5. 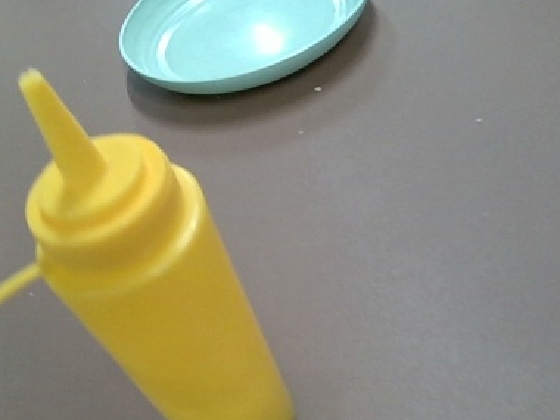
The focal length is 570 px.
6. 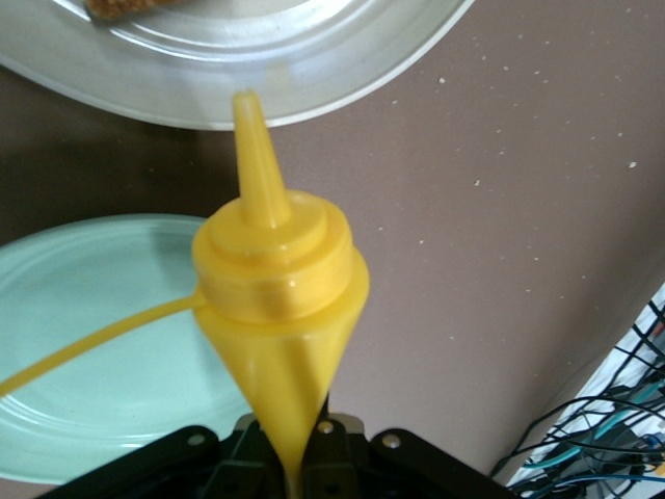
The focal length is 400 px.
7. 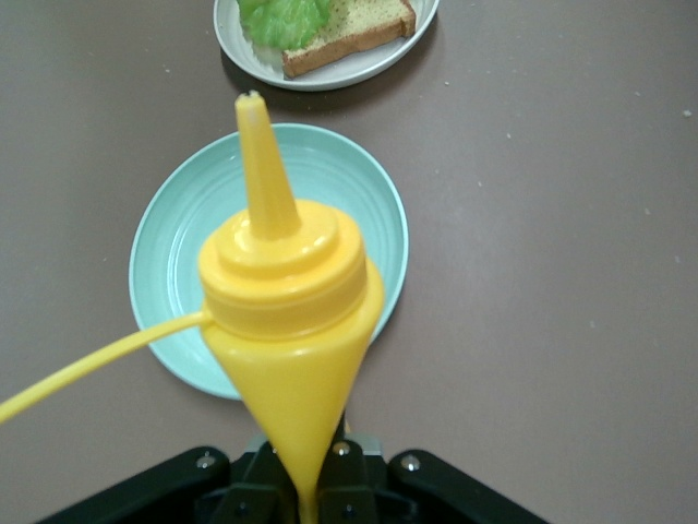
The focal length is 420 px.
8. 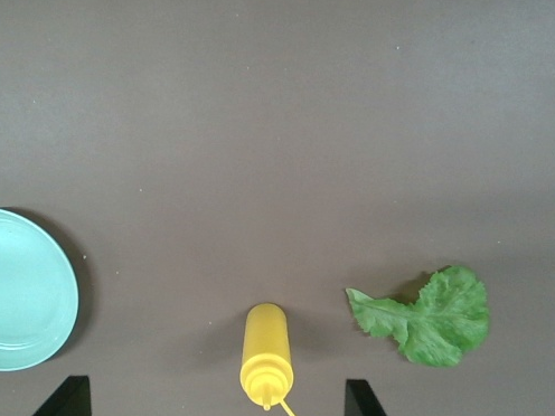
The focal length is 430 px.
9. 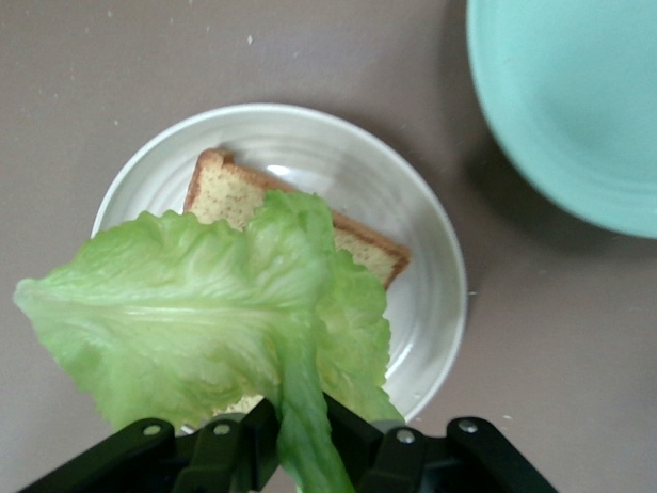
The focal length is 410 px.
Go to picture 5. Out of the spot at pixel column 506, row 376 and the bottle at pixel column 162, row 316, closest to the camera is the bottle at pixel column 162, row 316.
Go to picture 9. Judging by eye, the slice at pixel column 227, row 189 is 0.21 m from the camera.
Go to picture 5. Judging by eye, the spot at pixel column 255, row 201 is 0.33 m from the camera.
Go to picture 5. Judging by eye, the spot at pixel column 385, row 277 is 0.28 m from the camera.
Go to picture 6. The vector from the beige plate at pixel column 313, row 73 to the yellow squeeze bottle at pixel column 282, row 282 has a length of 0.09 m.
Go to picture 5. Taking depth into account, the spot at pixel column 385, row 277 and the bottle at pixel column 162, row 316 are 0.16 m apart.
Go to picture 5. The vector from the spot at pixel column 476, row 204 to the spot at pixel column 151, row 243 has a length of 0.21 m.
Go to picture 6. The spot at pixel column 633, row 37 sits 0.21 m from the camera.
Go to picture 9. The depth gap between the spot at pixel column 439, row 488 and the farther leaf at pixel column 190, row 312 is 0.04 m.
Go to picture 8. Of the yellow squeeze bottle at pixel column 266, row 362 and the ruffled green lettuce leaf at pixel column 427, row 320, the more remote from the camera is the ruffled green lettuce leaf.
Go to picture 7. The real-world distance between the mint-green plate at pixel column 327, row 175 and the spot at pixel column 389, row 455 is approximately 0.20 m.
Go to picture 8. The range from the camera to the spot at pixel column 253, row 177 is 0.49 m.
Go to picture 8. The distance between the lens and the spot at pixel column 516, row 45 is 0.47 m.
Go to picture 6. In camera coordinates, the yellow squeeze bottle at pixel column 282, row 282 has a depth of 0.11 m.
